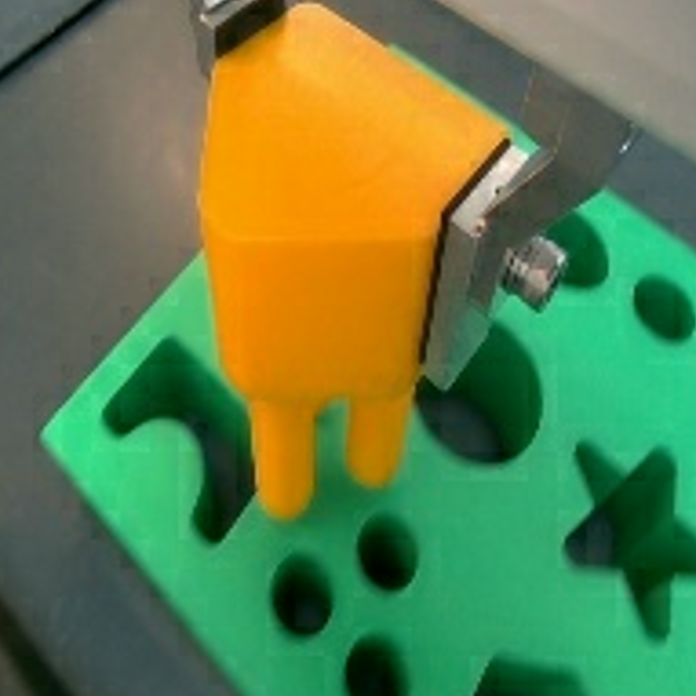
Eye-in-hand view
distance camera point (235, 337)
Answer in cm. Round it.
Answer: Approximately 12 cm
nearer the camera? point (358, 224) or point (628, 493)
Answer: Point (358, 224)
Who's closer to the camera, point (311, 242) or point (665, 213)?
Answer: Point (311, 242)
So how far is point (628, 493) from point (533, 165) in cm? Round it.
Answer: Approximately 18 cm
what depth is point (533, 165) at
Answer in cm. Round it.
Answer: Approximately 10 cm
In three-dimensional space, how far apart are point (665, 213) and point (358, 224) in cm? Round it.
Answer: Approximately 30 cm
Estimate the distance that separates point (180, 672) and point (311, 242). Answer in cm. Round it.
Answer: Approximately 17 cm
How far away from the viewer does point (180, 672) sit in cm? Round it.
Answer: Approximately 22 cm
